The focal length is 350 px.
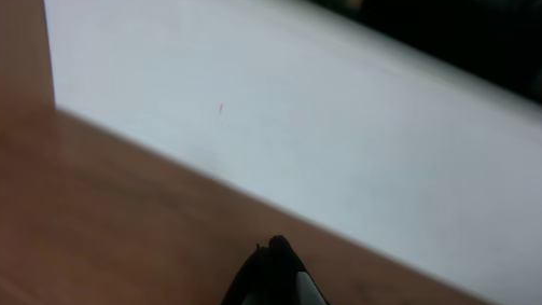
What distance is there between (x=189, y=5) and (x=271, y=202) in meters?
0.394

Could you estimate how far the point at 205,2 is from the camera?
554mm

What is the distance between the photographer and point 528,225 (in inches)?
22.96

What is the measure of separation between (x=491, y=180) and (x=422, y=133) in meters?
0.144

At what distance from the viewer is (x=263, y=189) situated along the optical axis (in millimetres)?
718

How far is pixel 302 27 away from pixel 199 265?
1.343ft

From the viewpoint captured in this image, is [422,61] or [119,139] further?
[119,139]

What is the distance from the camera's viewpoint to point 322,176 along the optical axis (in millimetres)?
655

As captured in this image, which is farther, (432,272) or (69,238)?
(432,272)

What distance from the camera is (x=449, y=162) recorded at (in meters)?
0.565

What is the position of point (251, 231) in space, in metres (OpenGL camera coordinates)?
(-0.036, -0.149, -0.658)

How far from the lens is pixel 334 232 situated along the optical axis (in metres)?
0.718

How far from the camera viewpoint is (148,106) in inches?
27.31

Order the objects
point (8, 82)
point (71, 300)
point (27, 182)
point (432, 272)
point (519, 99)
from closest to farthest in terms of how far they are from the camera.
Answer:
point (71, 300)
point (519, 99)
point (27, 182)
point (8, 82)
point (432, 272)

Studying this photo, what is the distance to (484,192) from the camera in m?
0.574

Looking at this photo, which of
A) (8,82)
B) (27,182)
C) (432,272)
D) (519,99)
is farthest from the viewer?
(432,272)

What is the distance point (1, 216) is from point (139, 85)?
30.6 centimetres

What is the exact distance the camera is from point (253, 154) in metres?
0.678

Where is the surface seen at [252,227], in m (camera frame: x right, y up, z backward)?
(-0.034, -0.144, -0.665)

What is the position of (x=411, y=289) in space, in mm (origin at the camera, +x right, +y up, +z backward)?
(275, -269, -664)

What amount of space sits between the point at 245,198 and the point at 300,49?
0.321m

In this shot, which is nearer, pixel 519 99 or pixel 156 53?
pixel 519 99

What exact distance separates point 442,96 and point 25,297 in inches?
25.48
